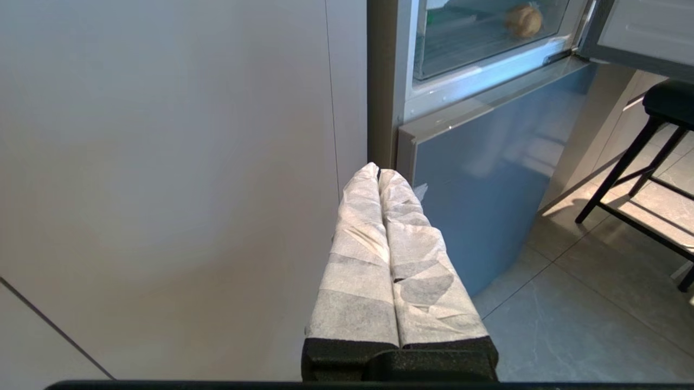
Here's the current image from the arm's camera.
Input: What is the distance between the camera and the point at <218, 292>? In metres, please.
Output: Around 0.634 metres.
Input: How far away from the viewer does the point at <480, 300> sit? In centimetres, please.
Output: Around 127.0 centimetres.
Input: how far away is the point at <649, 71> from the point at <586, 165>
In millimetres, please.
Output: Around 912 millimetres.
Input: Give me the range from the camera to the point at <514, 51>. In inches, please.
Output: Around 30.1 inches.
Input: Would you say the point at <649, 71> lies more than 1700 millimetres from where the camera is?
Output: No.
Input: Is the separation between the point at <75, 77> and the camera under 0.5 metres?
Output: Yes.
